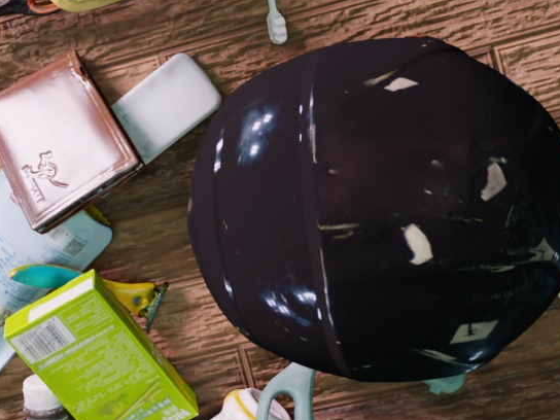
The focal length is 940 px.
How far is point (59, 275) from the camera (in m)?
0.742
